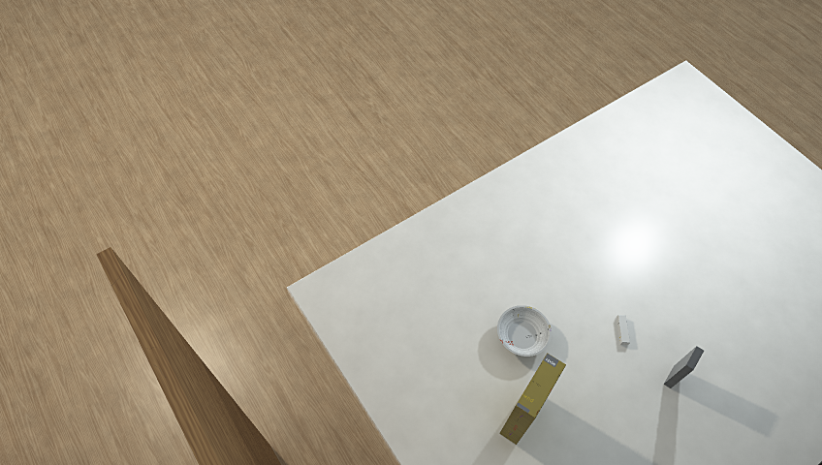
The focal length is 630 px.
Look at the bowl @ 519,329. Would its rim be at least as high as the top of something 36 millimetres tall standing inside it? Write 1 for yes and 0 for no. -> 0
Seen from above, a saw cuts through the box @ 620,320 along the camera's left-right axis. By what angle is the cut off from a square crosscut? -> 0 degrees
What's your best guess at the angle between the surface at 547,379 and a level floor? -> 0 degrees
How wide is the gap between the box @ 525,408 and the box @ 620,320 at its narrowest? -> 178 millimetres
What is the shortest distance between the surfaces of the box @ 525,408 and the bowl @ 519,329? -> 46 millimetres
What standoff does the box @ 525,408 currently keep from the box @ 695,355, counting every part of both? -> 215 millimetres
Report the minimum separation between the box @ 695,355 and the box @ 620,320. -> 83 millimetres
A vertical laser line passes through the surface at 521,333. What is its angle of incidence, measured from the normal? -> 0 degrees
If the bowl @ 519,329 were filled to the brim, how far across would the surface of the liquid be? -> 90 millimetres
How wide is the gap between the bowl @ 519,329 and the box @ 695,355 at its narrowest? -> 209 millimetres
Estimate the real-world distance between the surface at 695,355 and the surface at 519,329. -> 294 millimetres
